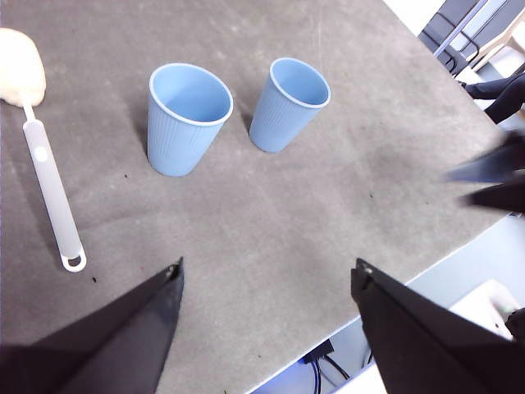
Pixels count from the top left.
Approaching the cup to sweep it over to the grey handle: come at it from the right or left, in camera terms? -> Right
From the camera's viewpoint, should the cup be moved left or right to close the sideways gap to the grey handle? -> Left
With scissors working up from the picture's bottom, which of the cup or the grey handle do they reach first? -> The grey handle
